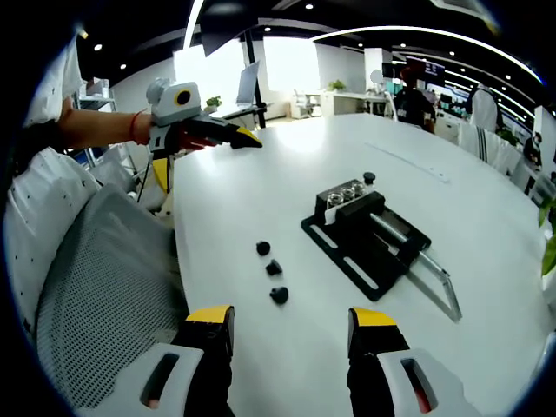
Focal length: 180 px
Question: Which has the larger depth value, the surface at 343,143 or the stoppers at 274,267?
Answer: surface at 343,143

Question: The stoppers at 274,267 and the surface at 405,234: distance, in millimetres?
Answer: 165

Question: What's farther from the viewpoint: the surface at 343,77 or the vise at 365,229?
Answer: surface at 343,77

Question: Is the surface at 317,138 further away from the camera than the surface at 418,168?
Answer: Yes

